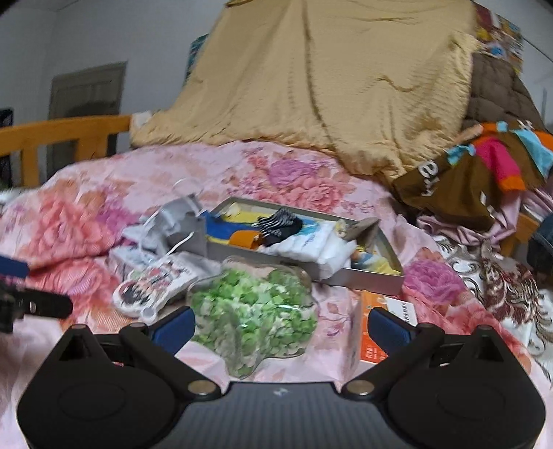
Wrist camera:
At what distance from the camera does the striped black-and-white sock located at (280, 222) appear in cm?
45.4
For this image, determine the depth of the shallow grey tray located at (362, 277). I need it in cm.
38.4
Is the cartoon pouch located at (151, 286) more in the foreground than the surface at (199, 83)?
Yes.
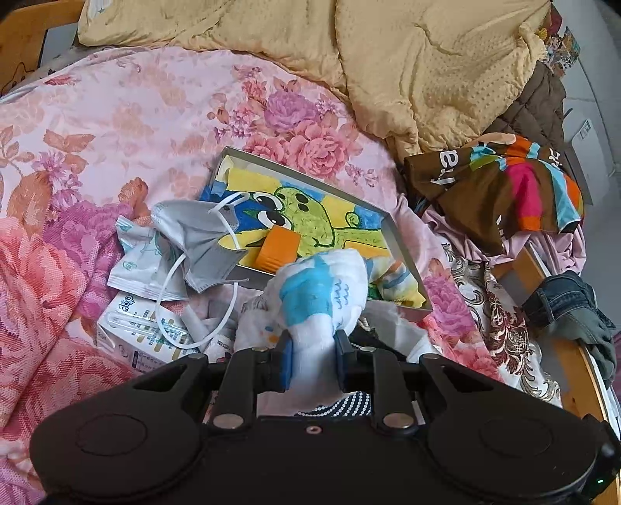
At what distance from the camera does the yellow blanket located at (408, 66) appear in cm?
73.7
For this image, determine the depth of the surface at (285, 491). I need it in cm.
4.1
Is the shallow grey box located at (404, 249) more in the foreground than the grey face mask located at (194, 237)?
No.
